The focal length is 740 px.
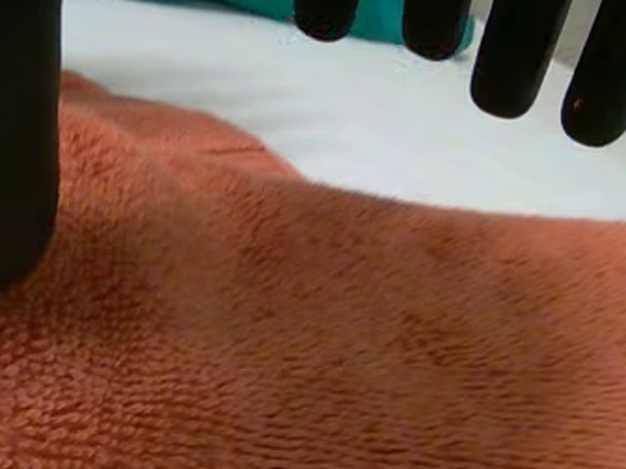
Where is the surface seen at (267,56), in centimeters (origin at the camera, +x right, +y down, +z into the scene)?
(-2.6, -10.4, 42.6)

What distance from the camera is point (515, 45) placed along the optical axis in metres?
0.143

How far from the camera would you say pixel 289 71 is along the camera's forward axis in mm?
419

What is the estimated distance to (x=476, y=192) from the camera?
0.357 metres

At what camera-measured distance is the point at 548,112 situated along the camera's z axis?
0.510 metres

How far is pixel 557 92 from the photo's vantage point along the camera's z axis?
0.565m

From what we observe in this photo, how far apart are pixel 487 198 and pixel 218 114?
135mm

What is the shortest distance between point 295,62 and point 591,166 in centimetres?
19.0

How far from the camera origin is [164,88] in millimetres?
351

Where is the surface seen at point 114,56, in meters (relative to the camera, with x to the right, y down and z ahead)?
(-0.099, -0.089, 0.365)

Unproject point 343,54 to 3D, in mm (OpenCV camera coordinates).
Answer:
(20, -116, 470)

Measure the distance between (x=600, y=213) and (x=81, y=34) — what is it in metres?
0.285

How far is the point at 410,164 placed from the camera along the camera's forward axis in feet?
1.187

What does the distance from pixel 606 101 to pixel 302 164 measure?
20.2 cm

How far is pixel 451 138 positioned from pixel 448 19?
262mm

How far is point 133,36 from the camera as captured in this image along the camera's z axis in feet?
1.288

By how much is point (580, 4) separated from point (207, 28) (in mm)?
372

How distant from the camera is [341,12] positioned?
0.156m
